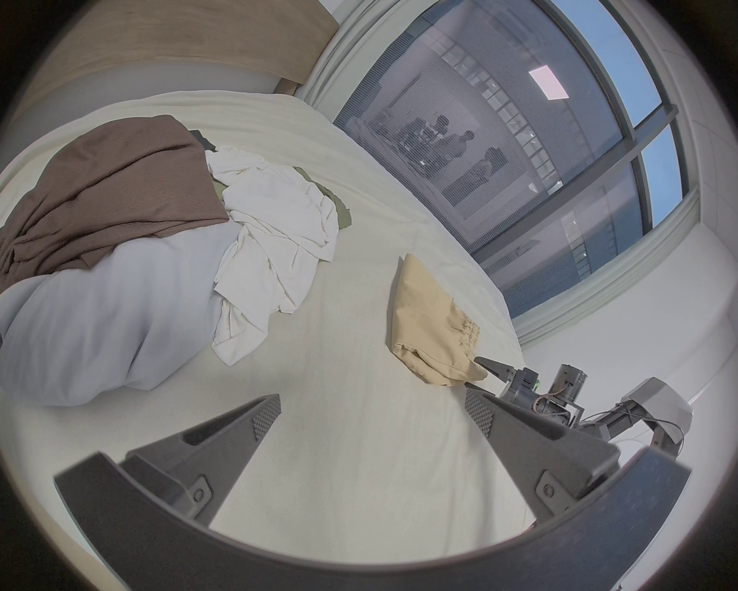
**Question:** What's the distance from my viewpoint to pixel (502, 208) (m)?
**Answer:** around 0.980 metres

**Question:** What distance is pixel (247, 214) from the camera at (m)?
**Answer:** around 0.206 metres

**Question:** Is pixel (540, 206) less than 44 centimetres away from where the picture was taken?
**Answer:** nope

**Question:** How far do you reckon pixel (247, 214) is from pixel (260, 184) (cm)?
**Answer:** around 6.8 centimetres

